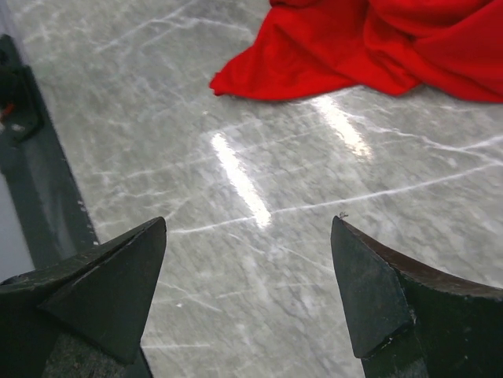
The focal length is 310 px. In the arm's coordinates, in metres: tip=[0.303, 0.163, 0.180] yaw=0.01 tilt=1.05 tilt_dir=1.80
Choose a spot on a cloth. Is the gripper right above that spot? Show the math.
Cloth: pixel (315, 46)
Going straight down, the gripper lands at: (314, 227)
Offset right in the picture ~ 0.011 m
Offset up in the picture ~ 0.170 m
Picture right, in the arm's axes = (cos(yaw), sin(yaw)) = (cos(0.01), sin(0.01)) = (1.000, 0.010)
Picture up, in the arm's axes = (-sin(yaw), cos(yaw)) = (-0.010, 1.000)
Move = offset right * picture right + offset up * picture up = 0.011 * (1.000, 0.010) + 0.170 * (-0.010, 1.000) = (0.009, 0.170) m
Goal = tip + move = (0.303, 0.163) + (0.009, 0.170) = (0.312, 0.333) m
Length of the move = sqrt(0.009**2 + 0.170**2) = 0.170 m
Lined up (within 0.02 m)? 0.170 >= 0.02, so no
